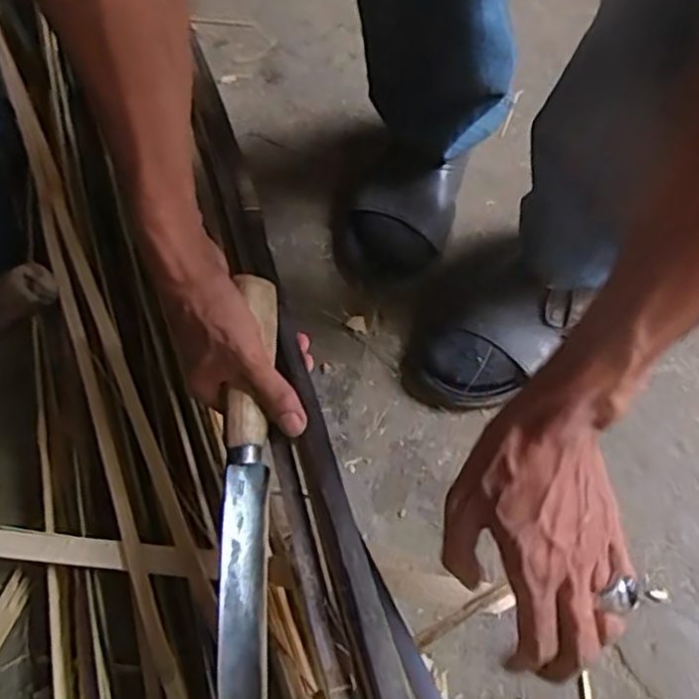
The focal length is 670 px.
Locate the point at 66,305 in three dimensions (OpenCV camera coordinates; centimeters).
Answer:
(-26.1, -4.0, 61.1)

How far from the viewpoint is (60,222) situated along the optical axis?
0.66 metres

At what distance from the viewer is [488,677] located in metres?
0.50

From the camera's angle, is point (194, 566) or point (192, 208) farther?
point (194, 566)

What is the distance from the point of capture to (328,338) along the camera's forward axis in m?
0.64

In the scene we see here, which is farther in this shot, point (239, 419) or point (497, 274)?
point (497, 274)

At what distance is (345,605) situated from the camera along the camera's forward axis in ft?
1.25

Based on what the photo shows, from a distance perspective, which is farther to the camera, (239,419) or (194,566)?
(194,566)

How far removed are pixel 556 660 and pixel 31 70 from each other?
81.0cm

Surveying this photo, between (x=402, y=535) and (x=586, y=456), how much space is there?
232mm

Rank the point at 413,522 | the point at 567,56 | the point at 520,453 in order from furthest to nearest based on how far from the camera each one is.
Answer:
the point at 567,56, the point at 413,522, the point at 520,453

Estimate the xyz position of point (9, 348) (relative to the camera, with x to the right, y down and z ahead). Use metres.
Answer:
(-0.310, -0.001, 0.601)

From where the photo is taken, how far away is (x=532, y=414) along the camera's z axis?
1.135 feet

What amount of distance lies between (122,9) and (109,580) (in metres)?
0.40

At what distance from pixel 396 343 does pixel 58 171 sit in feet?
1.31

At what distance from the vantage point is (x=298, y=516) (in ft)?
1.36

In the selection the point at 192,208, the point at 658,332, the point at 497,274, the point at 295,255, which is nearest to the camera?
the point at 658,332

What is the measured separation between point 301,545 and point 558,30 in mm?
895

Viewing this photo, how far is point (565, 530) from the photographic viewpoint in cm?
34.9

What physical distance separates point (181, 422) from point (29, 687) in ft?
0.74

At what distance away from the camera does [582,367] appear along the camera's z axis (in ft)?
1.06

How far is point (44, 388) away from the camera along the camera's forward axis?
582 mm

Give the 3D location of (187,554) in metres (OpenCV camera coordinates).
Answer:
(-0.119, 0.150, 0.485)
